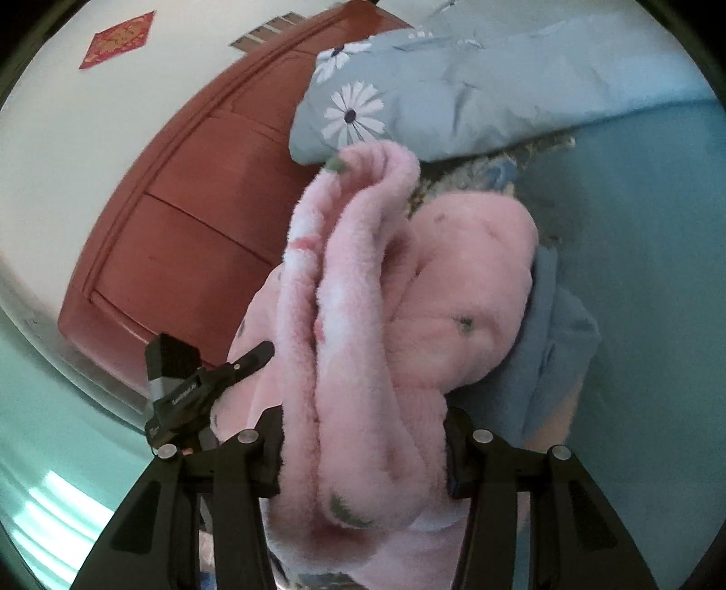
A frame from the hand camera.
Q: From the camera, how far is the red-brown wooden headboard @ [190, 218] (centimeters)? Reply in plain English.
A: I'd say 49.9 centimetres.
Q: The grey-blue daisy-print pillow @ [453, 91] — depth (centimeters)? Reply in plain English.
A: Estimated at 32.5 centimetres.
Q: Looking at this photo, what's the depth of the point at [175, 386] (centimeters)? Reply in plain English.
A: 22.7 centimetres.
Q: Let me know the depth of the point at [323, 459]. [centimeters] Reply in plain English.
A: About 7.2 centimetres from the camera.
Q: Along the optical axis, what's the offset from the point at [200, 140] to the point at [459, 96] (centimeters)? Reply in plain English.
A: Looks like -17.6 centimetres.
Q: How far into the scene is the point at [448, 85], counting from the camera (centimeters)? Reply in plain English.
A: Estimated at 32.7 centimetres.
